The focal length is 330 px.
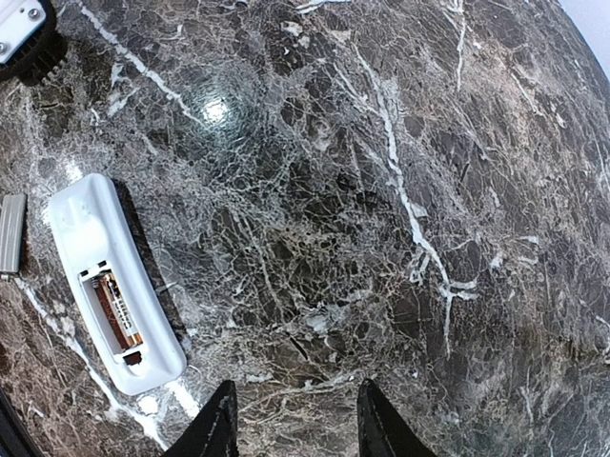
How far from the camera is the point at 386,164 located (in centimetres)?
20.2

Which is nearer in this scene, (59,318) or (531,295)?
(59,318)

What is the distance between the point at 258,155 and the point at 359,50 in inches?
4.29

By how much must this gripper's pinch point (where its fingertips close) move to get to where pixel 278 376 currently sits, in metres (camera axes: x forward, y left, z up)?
(0.091, 0.011, -0.037)

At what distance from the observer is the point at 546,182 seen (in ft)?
0.715

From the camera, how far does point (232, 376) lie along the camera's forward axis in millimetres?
182

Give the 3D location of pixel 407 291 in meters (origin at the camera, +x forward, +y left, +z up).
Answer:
(0.197, -0.071, -0.040)

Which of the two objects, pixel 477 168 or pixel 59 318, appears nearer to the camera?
pixel 59 318

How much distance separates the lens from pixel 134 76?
19.0cm

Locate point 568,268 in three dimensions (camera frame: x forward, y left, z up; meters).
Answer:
(0.215, -0.238, -0.035)

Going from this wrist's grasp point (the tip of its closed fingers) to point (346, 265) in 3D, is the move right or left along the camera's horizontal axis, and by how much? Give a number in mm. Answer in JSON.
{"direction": "right", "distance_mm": 30}

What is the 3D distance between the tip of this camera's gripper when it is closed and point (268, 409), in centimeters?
10.9

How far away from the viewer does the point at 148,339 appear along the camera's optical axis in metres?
0.160

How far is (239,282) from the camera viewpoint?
0.614 ft

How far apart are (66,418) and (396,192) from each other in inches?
11.00

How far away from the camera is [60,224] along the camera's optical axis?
0.159 metres

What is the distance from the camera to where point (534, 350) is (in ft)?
0.673

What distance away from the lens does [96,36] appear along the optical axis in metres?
0.189

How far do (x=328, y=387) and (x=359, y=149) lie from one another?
15.1 cm

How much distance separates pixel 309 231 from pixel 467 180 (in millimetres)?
120

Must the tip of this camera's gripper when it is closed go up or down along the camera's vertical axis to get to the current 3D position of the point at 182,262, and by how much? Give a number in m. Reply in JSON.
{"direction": "up", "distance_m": 0.032}

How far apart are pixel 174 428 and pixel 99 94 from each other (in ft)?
0.759

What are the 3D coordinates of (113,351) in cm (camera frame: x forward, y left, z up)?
(15.7, 10.3, -6.9)

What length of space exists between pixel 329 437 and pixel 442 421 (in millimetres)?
85

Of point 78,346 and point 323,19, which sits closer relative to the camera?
point 78,346
